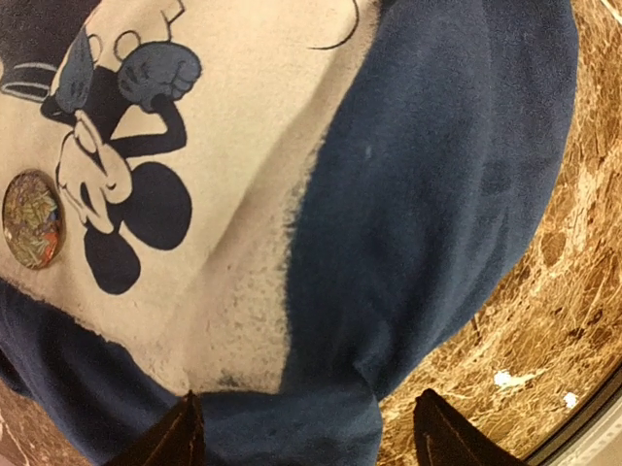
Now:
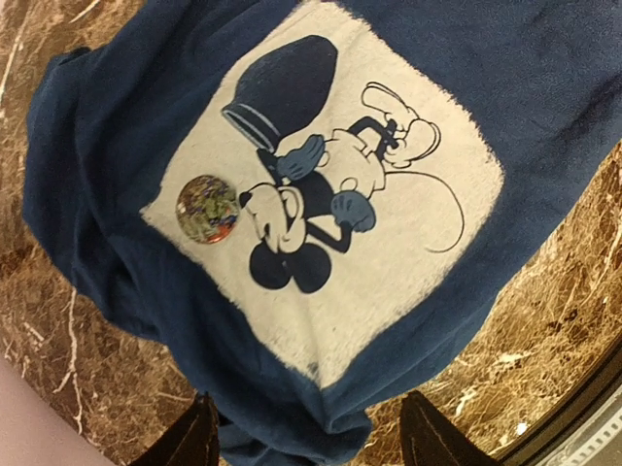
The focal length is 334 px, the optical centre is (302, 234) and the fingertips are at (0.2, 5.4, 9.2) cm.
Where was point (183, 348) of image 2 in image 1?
[60, 425]
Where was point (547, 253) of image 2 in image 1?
[574, 244]
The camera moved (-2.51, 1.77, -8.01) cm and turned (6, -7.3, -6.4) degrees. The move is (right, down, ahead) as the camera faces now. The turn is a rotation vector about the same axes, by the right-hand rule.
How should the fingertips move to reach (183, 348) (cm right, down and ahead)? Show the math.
Match in image 1: (60, 425)
Lens distortion: too large to triangulate
Depth by eye ~ 18.2 cm
Right of the camera ~ -7.1 cm
Down from the camera ~ 6.8 cm
Offset = (right, down, depth) - fingertips = (-7.1, 6.8, 18.2) - (0.2, 5.4, 9.2) = (-7.3, 1.4, 9.0) cm
If I closed now, would that point be between the fingertips? no
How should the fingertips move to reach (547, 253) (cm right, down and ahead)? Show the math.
Match in image 1: (574, 244)
Lens distortion: significant, but it mostly cancels in the depth
Without the rotation = (574, 244) rotated by (-6, 7.3, 6.4) degrees = (653, 320)
Disparity in x = 653 - 547 = 106 px
Pixels from centre = 653 - 302 = 351 px
Depth = (focal length * move right - pixels from centre * move ahead) / disparity = (334 * (-2.51) - 351 * (-8.01)) / 106 = (-838.34 - (-2811.51)) / 106 = 1973.17 / 106 = 18.6 cm
Right of the camera ~ 16.8 cm
Down from the camera ~ 1.3 cm
Offset = (right, down, depth) - fingertips = (16.8, 1.3, 18.6) - (0.2, 5.4, 9.2) = (16.6, -4.1, 9.4) cm
If I closed now, would that point be between the fingertips? no
